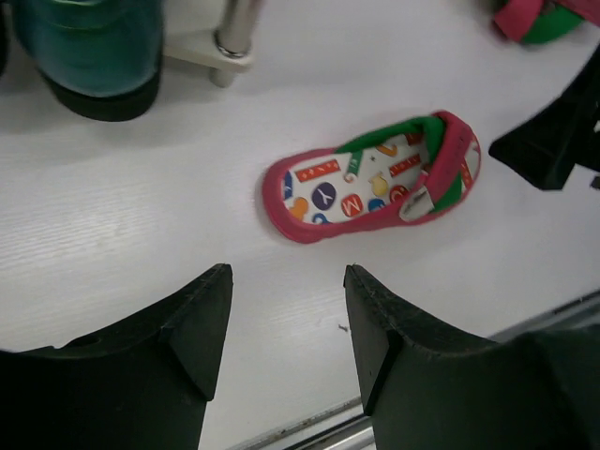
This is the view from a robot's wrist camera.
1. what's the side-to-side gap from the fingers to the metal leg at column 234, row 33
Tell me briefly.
It comes to 4.7 cm to the left.
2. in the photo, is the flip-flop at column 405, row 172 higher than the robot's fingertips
Yes.
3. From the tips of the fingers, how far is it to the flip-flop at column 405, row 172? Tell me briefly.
That's about 26.9 cm.
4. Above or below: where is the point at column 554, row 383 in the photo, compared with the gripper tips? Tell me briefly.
The point at column 554, row 383 appears below the gripper tips in the photo.
